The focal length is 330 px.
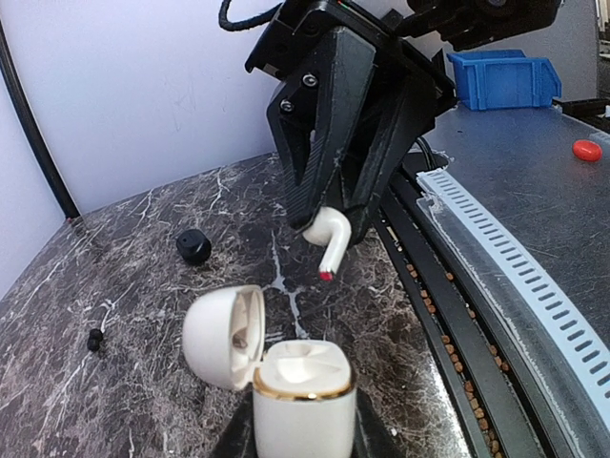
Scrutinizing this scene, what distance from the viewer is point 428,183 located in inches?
15.69

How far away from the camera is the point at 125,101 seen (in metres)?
0.656

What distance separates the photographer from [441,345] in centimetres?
21.3

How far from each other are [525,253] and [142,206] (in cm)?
64.8

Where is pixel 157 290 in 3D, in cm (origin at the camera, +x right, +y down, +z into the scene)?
(-16.6, 7.1, 36.1)

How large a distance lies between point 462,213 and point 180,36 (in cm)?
64.8

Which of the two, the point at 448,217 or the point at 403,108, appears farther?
the point at 448,217

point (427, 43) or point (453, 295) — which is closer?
point (427, 43)

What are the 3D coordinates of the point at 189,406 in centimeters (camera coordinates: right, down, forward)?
(-8.4, 13.7, 22.0)

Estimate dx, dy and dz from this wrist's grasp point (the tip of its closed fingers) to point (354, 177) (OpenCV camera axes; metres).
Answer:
(0.020, -0.075, 0.036)

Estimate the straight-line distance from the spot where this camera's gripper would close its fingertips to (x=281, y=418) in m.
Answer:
0.044

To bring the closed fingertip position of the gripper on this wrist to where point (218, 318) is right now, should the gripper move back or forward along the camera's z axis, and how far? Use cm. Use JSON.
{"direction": "back", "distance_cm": 3.1}

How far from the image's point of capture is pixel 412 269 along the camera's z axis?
0.968 ft

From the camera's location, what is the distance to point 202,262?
387mm

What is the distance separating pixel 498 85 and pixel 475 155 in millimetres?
268

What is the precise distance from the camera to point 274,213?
0.445 meters

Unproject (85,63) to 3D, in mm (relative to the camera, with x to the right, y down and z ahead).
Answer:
(-503, -396, 593)

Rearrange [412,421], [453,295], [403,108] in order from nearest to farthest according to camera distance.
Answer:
1. [403,108]
2. [412,421]
3. [453,295]

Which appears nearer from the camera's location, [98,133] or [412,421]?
[412,421]

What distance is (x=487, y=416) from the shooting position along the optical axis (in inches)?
6.28

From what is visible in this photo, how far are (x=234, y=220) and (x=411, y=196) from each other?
240 millimetres

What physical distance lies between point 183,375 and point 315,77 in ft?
0.807

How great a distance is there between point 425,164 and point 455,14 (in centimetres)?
38.2

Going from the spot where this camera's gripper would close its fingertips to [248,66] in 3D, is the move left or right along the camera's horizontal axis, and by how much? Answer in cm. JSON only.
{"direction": "left", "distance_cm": 2.8}

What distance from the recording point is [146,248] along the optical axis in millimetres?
457

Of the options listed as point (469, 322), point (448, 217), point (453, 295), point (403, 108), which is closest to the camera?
point (403, 108)

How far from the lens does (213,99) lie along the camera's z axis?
67.6 centimetres
